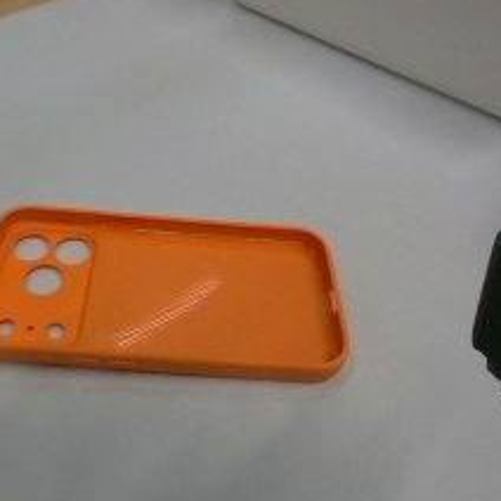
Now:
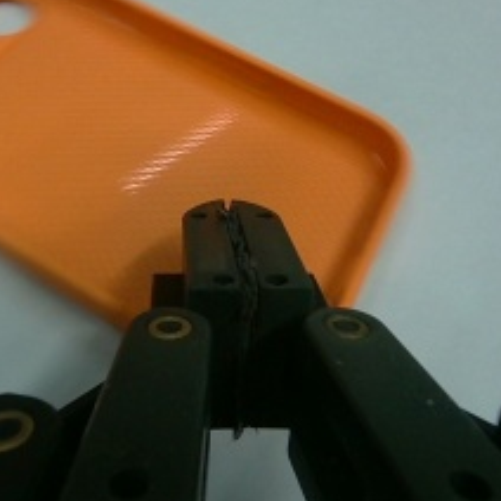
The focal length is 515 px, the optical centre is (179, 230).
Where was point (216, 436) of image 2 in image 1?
out of view
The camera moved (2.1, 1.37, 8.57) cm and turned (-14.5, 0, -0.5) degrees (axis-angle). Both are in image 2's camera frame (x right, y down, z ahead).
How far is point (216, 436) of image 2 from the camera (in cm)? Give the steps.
Match in image 1: out of view, so can't triangulate
Depth ≈ 9.9 cm
